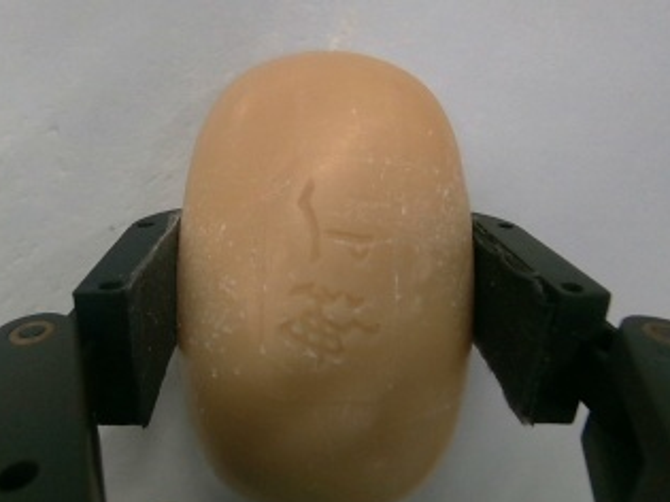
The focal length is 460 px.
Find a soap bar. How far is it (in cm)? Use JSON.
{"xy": [326, 245], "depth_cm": 7.5}
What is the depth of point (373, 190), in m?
0.076
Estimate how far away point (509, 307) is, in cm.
7.9
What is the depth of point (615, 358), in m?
0.067
